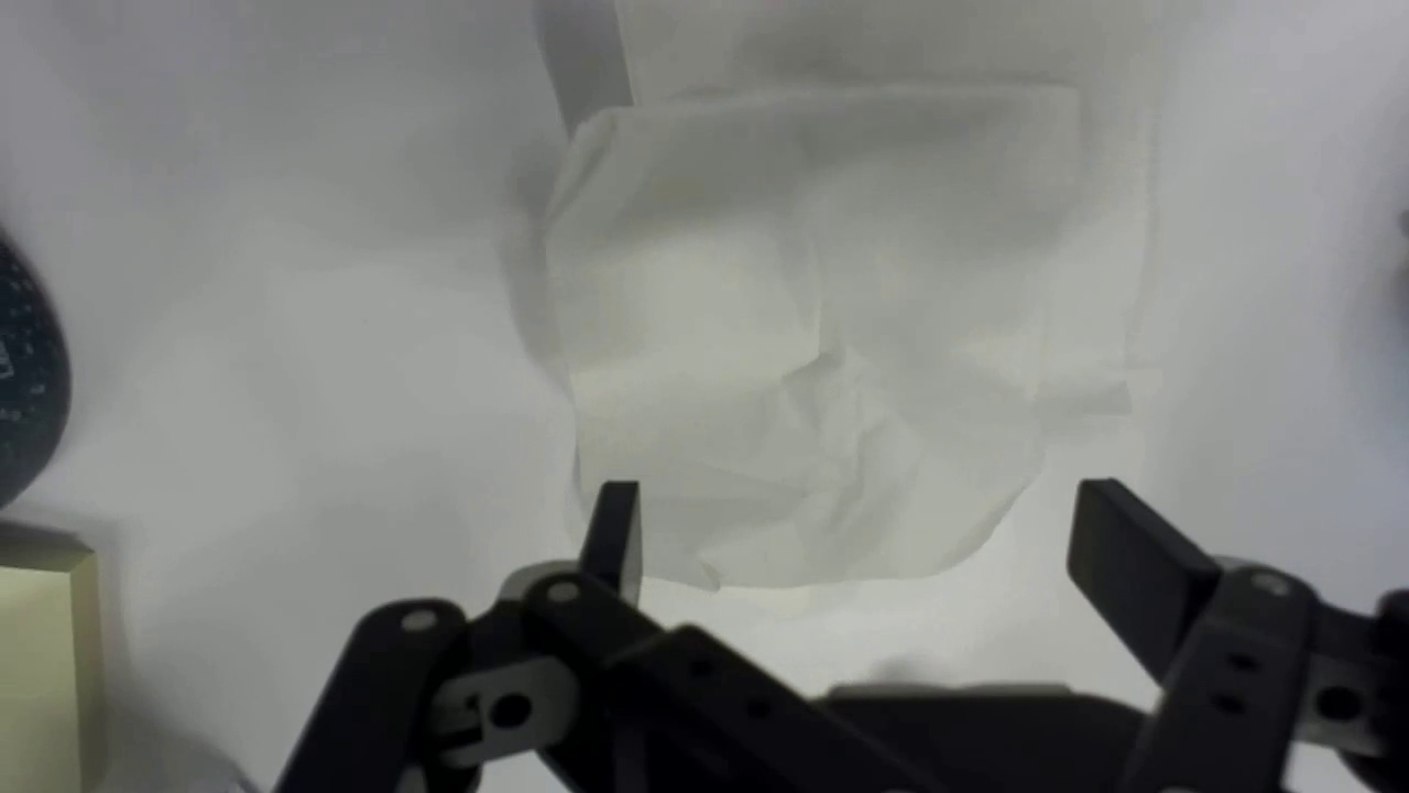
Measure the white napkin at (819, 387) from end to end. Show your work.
True span ≈ 12.4 cm
Opposite edges: (810, 91), (826, 582)
Span in pixels = √((826 − 810)² + (582 − 91)²) = 491 px
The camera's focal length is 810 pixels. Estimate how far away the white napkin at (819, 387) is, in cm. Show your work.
Distance from the camera = focal length × true span ÷ span in pixels = 810 × 12.4 ÷ 491 = 20.5 cm
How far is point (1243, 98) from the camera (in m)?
0.187
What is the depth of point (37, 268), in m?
0.188
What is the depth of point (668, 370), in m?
0.198
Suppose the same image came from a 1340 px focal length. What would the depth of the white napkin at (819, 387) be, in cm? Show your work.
Distance from the camera = focal length × true span ÷ span in pixels = 1340 × 12.4 ÷ 491 = 33.8 cm
